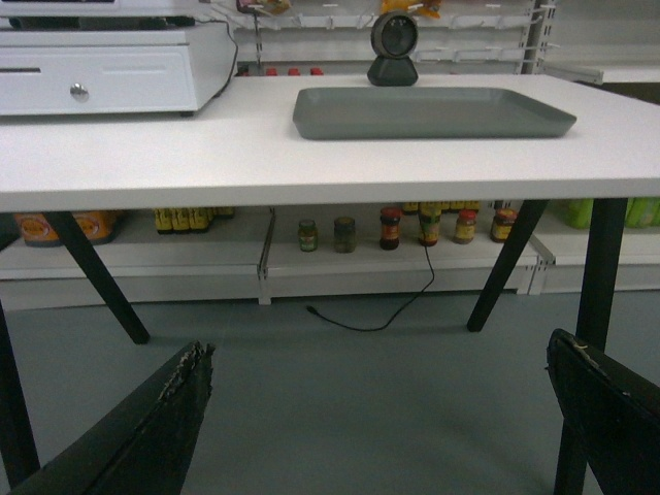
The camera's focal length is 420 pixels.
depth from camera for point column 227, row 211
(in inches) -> Approximately 63.5 in.
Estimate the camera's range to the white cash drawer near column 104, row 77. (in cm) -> 54.3 cm from the camera.
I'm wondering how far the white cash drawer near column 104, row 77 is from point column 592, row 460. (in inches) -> It's about 25.3 in.
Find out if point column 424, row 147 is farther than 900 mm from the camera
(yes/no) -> No.
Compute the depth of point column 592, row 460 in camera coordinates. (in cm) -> Roughly 8.7 cm.
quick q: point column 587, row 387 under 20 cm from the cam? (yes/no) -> Yes.
